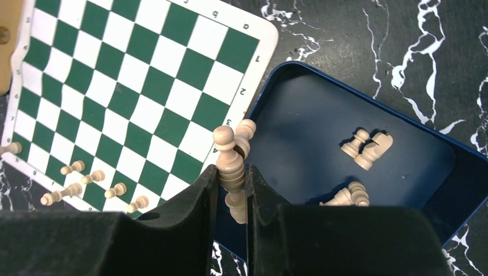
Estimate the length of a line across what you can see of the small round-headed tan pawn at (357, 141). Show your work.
Actual size: about 2.7 cm
Endpoints: (346, 154), (367, 132)
Size in the image = sqrt((367 - 346)^2 + (154 - 132)^2) = 30 px
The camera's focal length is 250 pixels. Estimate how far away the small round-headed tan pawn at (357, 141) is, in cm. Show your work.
Depth = focal length * actual size / size in the image = 250 * 2.7 / 30 = 22.5 cm
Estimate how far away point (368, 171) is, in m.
0.246
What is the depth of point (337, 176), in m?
0.255
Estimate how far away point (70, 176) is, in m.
0.357
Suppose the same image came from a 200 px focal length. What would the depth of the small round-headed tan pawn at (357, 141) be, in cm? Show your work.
Depth = focal length * actual size / size in the image = 200 * 2.7 / 30 = 18.0 cm
